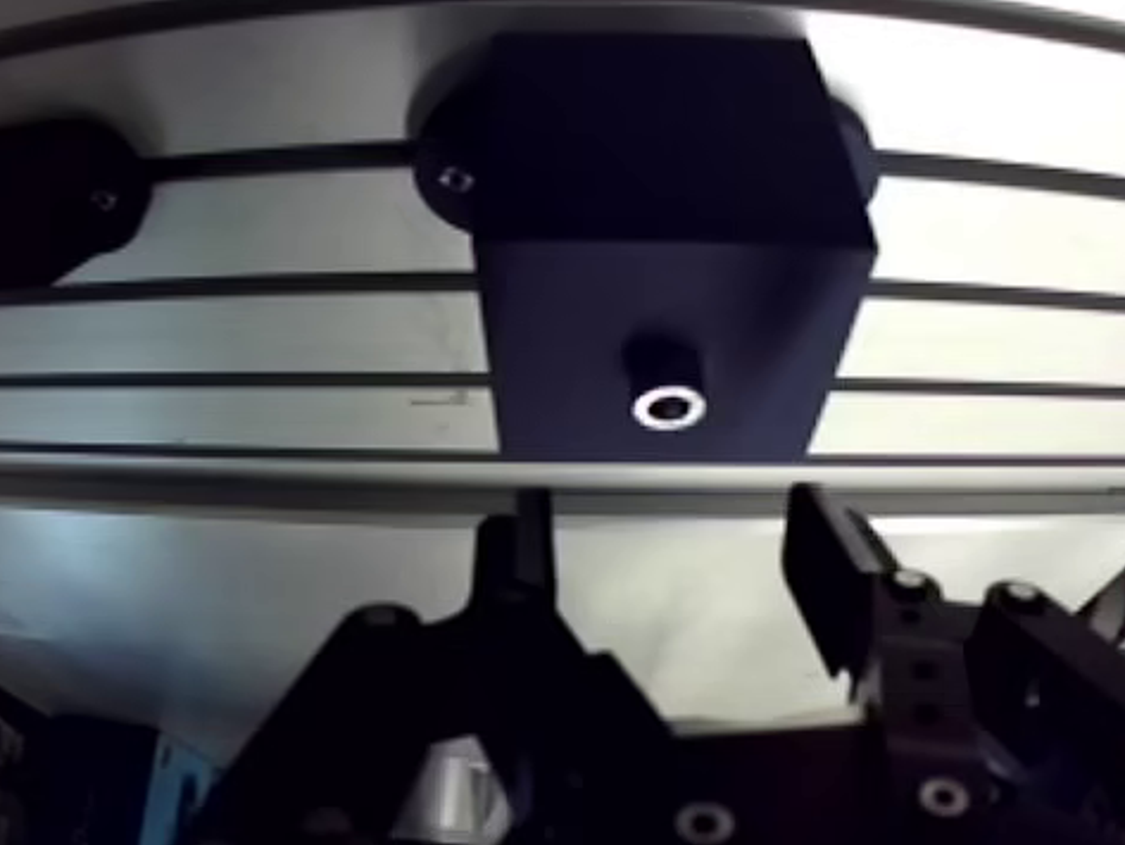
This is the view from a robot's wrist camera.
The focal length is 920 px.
Please check if the dark block located at x=674, y=234's width goes beyond 20 centimeters. Answer yes or no. no
Which is further off, the dark block located at x=674, y=234 or the bolt located at x=667, y=403? the bolt
How far would I have to move to get from the bolt located at x=667, y=403 to the dark block located at x=674, y=234 in a straight line? 4.2 centimeters
